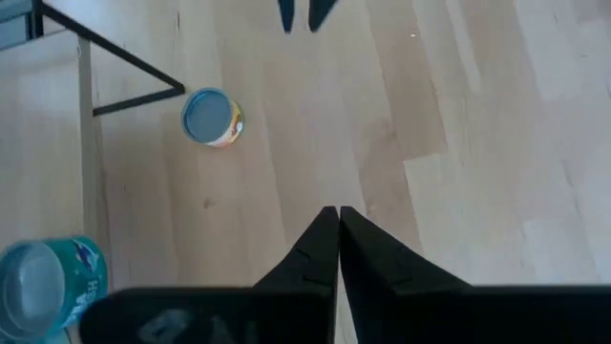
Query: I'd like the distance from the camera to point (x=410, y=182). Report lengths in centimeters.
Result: approx. 32.5 centimeters
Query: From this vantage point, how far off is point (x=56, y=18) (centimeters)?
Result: approx. 24.2 centimeters
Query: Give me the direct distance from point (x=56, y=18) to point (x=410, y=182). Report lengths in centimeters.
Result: approx. 34.5 centimeters
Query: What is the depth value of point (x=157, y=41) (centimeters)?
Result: approx. 41.9 centimeters
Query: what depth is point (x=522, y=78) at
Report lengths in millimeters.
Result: approx. 309 millimeters
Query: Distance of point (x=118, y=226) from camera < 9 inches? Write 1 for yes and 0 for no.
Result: 0
